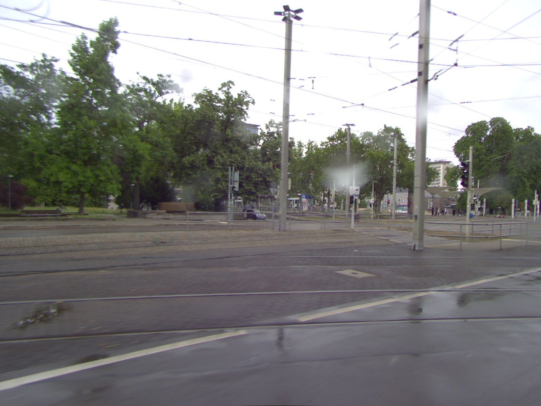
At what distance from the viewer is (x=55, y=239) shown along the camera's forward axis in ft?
41.3

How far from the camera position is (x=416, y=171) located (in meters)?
11.3

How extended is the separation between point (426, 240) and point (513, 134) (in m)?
82.1

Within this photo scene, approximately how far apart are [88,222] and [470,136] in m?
84.3

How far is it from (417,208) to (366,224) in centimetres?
1176

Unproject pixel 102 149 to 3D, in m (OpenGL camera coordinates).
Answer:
(-11.89, 3.67, -24.01)

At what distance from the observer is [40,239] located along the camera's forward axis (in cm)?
1240

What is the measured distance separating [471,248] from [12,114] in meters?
37.4

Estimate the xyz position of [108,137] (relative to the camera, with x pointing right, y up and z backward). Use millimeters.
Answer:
(-11587, 4500, -24269)

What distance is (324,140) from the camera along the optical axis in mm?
70088

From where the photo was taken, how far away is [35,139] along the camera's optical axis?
2263 cm

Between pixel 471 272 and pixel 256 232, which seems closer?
pixel 471 272

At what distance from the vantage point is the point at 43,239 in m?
12.4

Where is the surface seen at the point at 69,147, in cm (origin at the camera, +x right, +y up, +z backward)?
(-1382, 370, -2338)

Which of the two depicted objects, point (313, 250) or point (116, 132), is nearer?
point (313, 250)

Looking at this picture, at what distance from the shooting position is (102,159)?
24341 millimetres

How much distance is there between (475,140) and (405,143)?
3505 centimetres

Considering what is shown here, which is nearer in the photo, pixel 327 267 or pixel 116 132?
pixel 327 267

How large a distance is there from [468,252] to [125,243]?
1184cm

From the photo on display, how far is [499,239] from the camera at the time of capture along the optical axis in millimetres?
14563

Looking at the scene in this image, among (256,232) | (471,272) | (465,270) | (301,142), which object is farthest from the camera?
(301,142)

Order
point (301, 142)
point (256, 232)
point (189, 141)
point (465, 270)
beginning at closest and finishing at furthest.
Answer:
point (465, 270) < point (256, 232) < point (189, 141) < point (301, 142)

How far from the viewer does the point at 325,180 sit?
55.9m
